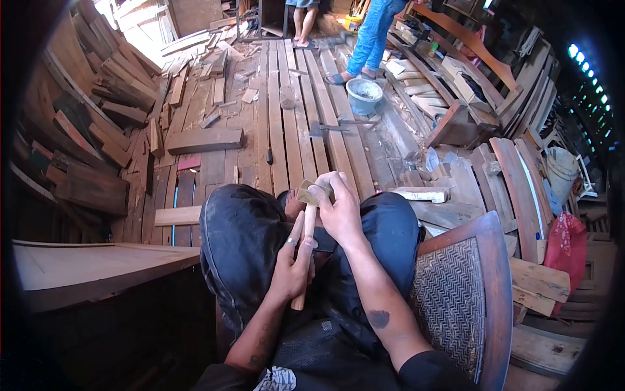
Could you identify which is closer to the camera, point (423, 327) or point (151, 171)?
point (423, 327)

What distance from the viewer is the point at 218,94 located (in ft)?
4.712

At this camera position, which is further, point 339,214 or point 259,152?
point 259,152

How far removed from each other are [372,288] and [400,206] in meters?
0.182

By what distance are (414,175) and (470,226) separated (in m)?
1.040

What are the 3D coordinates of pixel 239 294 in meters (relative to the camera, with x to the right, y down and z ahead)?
(-0.149, 0.194, 0.329)

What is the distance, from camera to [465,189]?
0.819 metres

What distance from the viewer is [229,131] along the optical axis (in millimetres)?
1201

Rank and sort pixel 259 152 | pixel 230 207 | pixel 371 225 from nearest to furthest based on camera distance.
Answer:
pixel 230 207 < pixel 371 225 < pixel 259 152

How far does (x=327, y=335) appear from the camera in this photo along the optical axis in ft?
1.109

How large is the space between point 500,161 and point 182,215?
5.492 ft

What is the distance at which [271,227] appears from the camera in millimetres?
350

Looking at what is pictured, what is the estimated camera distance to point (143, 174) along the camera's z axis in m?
1.022

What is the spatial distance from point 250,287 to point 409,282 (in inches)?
13.17

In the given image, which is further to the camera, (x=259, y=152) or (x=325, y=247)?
(x=259, y=152)

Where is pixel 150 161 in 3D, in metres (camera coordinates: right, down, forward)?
(-1.282, -0.252, 1.123)

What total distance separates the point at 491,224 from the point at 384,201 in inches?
9.19

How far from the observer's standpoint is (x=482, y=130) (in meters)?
1.219

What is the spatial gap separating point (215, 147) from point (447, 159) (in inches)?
69.63

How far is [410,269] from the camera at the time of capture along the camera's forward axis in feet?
1.217

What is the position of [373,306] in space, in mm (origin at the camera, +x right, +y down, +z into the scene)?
(106, 210, 322)

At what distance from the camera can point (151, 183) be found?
107.6 centimetres

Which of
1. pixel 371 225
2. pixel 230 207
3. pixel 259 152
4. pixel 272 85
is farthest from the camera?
pixel 272 85
